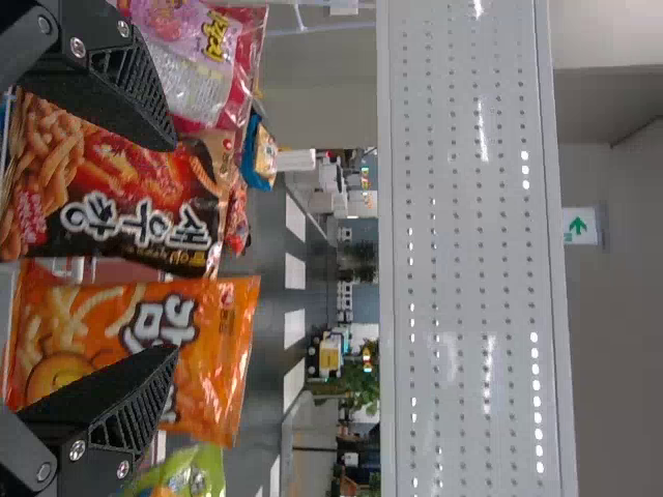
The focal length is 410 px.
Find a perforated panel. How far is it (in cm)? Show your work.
Pixel: (478, 258)
Edge pixels: (379, 250), (563, 246)
Apparent size = √((563 - 379)² + (250 - 246)²) = 184 px
True size ≈ 19.0 cm
Distance = focal length · true size / apparent size = 410 · 19.0 / 184 = 42.3 cm
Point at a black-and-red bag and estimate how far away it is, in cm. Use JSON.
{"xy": [113, 193], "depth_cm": 37.6}
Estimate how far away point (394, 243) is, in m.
0.432
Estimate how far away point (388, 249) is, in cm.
43.1
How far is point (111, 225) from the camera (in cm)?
37.5
